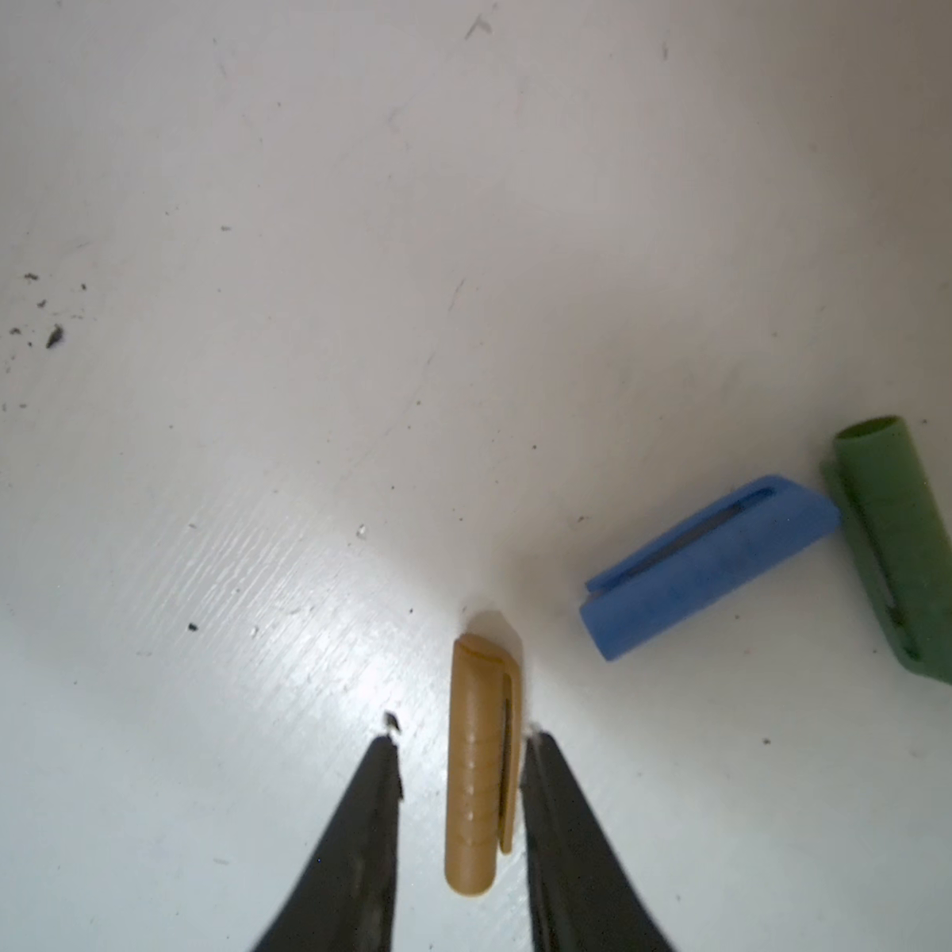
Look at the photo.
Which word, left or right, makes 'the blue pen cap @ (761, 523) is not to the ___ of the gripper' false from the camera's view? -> right
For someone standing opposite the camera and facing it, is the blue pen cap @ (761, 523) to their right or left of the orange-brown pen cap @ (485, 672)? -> left
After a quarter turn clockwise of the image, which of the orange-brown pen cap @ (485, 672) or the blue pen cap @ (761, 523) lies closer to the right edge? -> the blue pen cap
